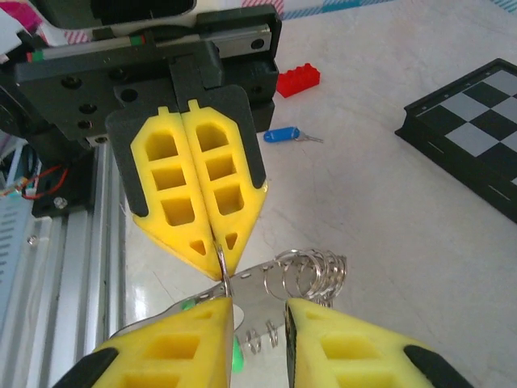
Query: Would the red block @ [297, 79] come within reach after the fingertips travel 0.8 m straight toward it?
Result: Yes
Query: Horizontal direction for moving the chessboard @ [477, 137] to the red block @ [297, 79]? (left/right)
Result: left
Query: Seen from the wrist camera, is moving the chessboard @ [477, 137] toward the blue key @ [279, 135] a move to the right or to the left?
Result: left
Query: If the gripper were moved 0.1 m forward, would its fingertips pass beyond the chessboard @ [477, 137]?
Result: No
